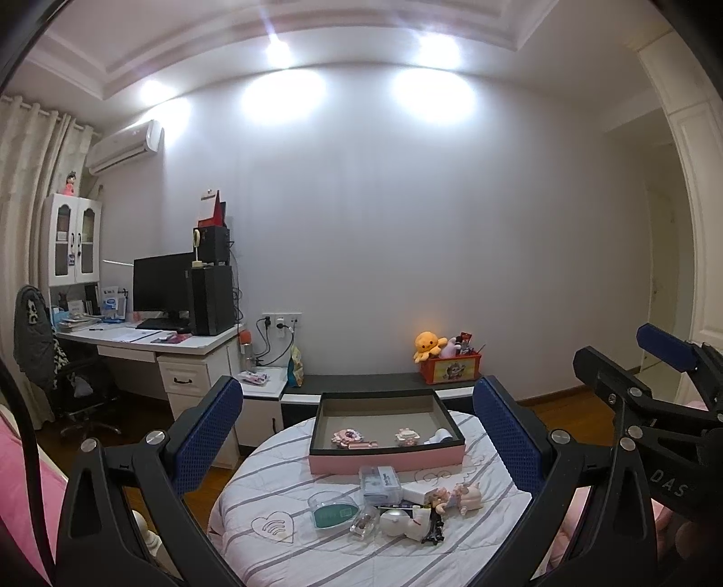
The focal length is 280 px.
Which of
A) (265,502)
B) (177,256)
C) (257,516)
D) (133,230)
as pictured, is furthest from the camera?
(133,230)

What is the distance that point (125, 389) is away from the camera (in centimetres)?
169.8

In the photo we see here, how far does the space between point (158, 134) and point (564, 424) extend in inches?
144.62

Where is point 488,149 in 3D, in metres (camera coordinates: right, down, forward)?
(0.922, -1.020, 1.564)

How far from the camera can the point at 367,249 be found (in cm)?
160.4

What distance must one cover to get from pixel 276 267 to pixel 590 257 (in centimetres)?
236.8

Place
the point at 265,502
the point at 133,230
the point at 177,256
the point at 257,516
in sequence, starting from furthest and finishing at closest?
the point at 133,230, the point at 177,256, the point at 265,502, the point at 257,516

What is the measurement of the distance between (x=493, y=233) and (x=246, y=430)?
188.9 cm

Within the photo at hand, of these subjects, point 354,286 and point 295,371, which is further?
point 354,286

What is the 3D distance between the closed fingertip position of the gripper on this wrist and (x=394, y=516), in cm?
29.9

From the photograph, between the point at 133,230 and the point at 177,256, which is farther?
the point at 133,230

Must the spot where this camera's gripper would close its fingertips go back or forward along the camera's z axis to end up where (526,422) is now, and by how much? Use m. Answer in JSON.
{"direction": "back", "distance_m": 0.060}

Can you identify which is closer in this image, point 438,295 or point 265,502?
point 265,502

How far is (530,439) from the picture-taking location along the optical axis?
0.208 feet

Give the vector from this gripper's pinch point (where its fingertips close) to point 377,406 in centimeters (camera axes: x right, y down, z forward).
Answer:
(5.5, 22.9, 50.6)

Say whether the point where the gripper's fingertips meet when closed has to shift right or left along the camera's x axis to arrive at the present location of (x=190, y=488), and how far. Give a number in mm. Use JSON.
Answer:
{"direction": "left", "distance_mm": 51}

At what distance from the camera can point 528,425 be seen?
0.227 feet

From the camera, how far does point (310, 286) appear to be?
1616 mm

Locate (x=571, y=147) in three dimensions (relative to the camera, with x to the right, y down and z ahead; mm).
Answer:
(1831, -1266, 1554)

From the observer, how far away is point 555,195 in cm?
159.0

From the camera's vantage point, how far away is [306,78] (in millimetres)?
1504

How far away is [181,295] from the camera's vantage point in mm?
1446

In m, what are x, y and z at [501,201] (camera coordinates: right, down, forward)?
(0.978, -0.639, 1.592)

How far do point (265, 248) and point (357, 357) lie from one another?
0.86 metres

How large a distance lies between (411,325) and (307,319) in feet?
2.05

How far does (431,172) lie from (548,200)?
94.6cm

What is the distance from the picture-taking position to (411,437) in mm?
487
